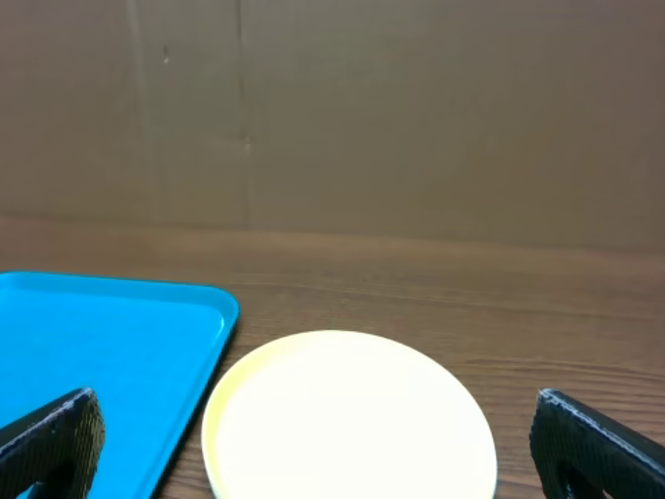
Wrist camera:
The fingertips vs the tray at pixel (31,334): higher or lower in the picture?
lower
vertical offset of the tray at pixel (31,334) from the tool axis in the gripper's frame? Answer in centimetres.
17.4 centimetres down
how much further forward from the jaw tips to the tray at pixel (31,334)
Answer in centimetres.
~26.9 centimetres
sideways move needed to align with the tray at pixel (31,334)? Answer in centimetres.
26.5 centimetres to the left
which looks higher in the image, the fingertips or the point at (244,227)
the point at (244,227)
